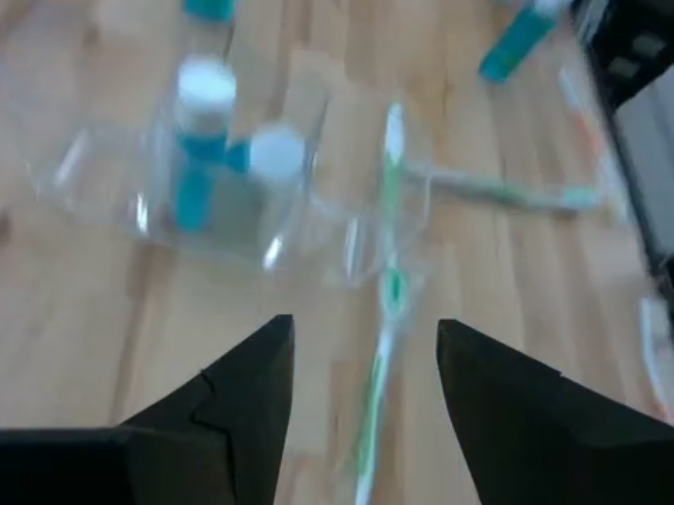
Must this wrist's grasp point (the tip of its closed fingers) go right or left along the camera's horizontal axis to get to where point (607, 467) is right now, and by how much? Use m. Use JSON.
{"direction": "right", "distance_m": 0.023}

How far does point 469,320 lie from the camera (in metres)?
0.29

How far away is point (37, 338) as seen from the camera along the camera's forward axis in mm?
197

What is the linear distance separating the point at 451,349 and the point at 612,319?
0.30 meters

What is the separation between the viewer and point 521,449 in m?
0.07

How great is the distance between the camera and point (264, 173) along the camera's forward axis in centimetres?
18.0

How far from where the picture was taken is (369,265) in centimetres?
27.9

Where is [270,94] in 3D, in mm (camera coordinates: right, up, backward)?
(-46, 108, -312)

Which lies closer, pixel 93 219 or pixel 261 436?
pixel 261 436

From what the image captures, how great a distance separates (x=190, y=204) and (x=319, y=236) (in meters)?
0.08

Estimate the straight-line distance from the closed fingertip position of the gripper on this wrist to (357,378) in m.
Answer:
0.14

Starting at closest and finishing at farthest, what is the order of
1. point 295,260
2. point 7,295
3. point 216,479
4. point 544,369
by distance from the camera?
point 216,479, point 544,369, point 7,295, point 295,260

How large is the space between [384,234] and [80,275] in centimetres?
17.4

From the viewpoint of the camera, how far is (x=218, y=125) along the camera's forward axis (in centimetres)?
18.0

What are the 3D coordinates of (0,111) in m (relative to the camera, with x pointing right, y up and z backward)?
(-0.179, 0.075, -0.236)

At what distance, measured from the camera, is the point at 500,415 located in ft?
0.25

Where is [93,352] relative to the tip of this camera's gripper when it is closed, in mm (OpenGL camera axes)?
(-118, -26, -93)

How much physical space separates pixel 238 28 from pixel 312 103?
0.259ft

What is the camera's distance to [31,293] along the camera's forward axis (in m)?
0.20

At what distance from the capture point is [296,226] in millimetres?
272

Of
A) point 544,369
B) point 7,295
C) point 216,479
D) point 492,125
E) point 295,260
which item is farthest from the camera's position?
point 492,125

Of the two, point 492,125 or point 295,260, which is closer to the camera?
point 295,260

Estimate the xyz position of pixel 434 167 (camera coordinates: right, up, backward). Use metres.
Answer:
(0.071, 0.062, -0.337)

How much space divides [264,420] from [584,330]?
31.0 cm

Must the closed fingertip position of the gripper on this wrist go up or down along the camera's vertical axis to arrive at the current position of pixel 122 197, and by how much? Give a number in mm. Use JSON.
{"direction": "up", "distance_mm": 50}

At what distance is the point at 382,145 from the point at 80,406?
244 mm

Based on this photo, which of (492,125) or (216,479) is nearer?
(216,479)
